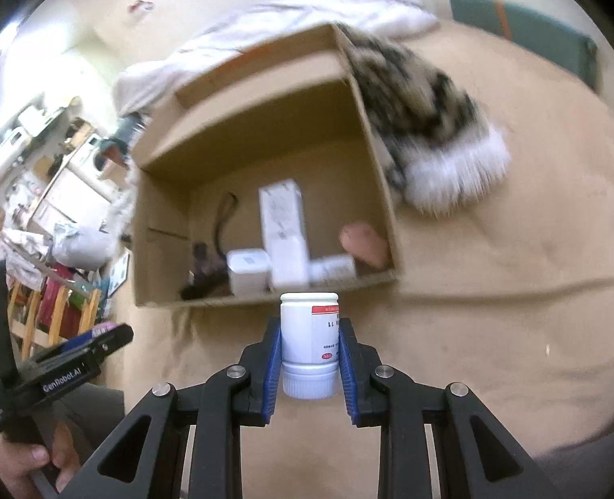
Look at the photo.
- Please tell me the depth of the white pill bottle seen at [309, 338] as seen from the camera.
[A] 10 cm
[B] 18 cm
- [A] 10 cm
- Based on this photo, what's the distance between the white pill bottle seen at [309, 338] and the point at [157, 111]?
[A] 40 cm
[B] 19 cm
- [A] 40 cm
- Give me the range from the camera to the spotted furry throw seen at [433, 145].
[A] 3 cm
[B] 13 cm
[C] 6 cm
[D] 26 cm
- [D] 26 cm
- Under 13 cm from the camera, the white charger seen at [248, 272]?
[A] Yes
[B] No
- [B] No
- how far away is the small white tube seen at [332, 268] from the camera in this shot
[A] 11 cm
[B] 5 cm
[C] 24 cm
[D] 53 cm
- [C] 24 cm
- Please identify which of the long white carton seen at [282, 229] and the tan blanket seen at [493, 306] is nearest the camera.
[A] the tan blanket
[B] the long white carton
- [A] the tan blanket
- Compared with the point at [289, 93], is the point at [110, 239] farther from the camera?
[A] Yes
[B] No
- [A] Yes
